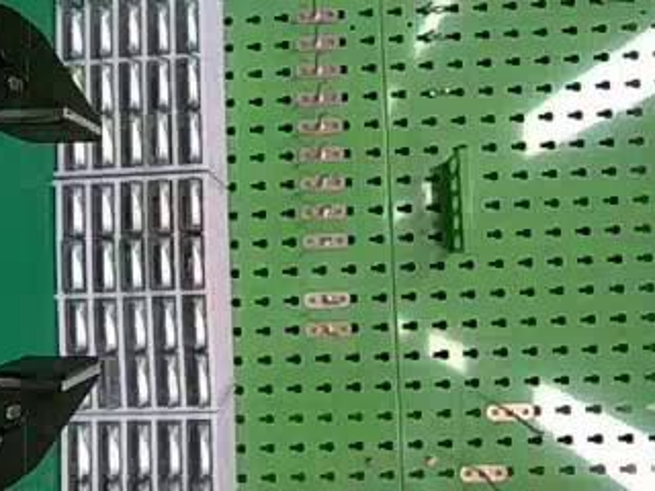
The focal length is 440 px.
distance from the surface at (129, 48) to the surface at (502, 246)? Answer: 665 mm
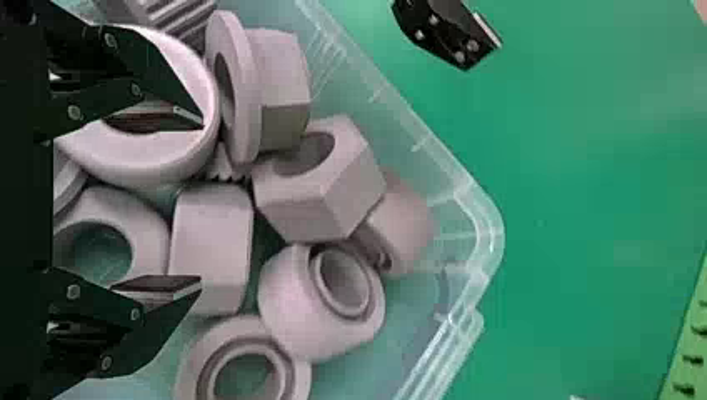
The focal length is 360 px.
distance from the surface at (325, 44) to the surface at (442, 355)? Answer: 228 mm
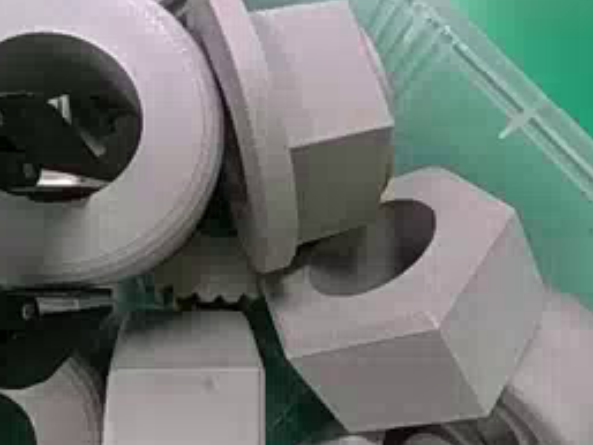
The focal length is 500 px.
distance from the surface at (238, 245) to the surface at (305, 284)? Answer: 44 mm
